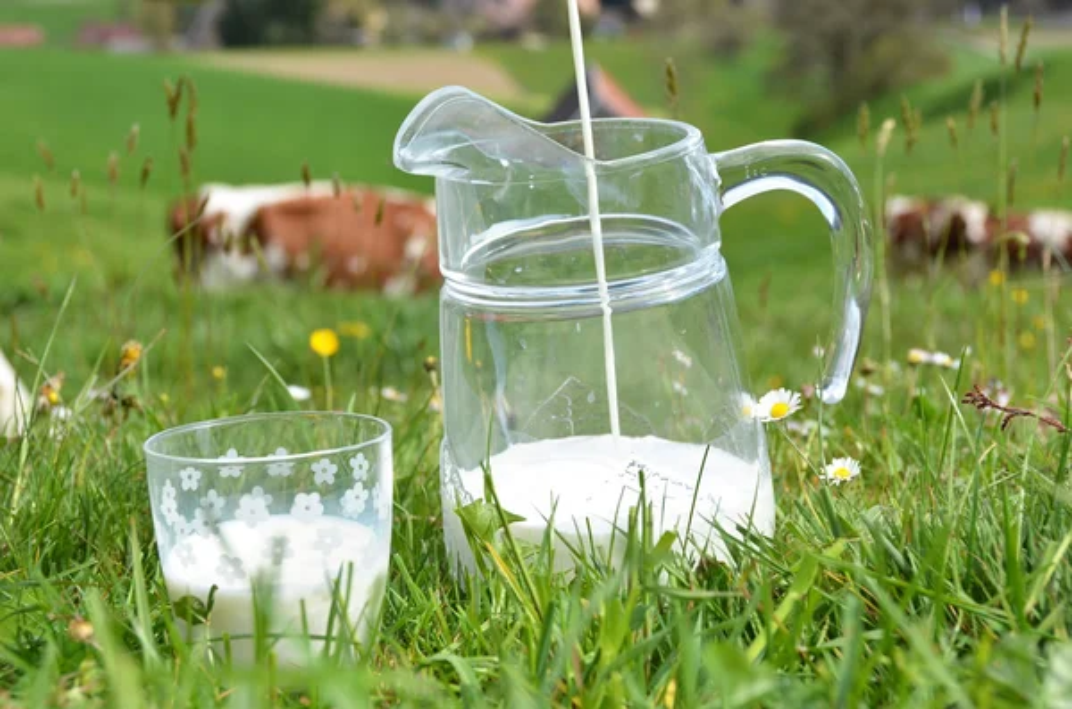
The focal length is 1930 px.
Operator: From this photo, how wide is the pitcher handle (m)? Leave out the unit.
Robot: 0.060
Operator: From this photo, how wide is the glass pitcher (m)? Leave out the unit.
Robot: 0.182
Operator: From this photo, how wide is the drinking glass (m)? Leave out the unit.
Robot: 0.085
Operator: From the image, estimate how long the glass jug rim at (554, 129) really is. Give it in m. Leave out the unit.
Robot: 0.121
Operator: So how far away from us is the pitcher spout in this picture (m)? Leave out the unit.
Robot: 0.783
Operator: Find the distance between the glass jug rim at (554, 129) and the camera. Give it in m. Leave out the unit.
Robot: 0.839
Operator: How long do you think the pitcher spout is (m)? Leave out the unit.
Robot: 0.074
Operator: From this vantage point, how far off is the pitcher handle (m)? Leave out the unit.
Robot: 0.821
